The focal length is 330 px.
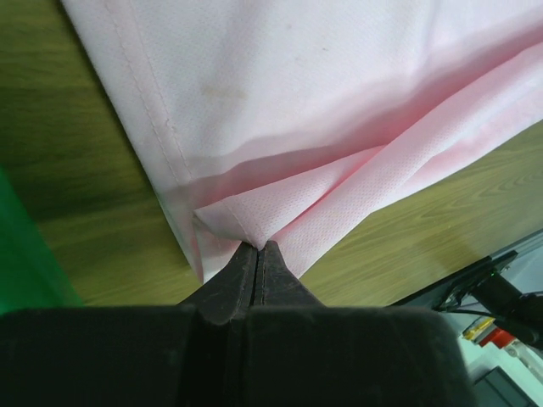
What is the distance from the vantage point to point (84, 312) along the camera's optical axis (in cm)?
3.3

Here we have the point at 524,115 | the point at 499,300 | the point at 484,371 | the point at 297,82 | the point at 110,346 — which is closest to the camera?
the point at 110,346

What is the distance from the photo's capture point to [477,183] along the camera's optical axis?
32.3 cm

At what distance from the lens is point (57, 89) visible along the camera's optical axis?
10.4cm

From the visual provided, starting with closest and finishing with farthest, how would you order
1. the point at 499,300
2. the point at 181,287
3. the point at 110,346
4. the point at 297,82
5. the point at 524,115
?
the point at 110,346, the point at 297,82, the point at 181,287, the point at 524,115, the point at 499,300

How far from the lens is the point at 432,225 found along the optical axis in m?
0.337

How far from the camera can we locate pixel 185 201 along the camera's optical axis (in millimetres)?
154

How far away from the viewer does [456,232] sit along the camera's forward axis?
1.273 feet

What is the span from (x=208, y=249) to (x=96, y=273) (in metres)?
0.055

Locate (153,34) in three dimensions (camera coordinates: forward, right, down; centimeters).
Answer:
(10.5, -3.9, -5.6)

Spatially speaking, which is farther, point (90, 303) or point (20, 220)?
point (90, 303)

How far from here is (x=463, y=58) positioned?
0.631 feet

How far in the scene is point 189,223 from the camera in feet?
0.534

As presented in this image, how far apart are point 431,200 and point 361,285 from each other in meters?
0.113

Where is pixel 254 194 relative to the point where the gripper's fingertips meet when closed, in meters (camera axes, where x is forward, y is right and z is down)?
(0.004, -0.003, -0.023)

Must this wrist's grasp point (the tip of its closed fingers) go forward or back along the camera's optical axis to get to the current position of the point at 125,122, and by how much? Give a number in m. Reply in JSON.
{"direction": "back", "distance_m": 0.030}

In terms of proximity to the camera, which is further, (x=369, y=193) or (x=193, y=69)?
(x=369, y=193)

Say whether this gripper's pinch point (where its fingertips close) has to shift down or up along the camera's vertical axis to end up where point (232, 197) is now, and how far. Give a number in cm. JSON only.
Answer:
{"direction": "up", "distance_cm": 2.1}

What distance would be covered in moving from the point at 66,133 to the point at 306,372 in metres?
0.119

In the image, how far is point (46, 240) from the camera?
13.6 cm

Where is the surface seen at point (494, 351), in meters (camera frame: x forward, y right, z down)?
(2.327, 1.562, 1.016)

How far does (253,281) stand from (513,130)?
259 mm

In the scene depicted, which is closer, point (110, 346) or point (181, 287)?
point (110, 346)

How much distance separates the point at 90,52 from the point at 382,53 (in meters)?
0.125

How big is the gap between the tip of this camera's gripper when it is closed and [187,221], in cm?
3.9

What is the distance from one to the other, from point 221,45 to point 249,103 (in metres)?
0.026

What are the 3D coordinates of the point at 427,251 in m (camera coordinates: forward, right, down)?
(0.380, 0.176, 0.050)
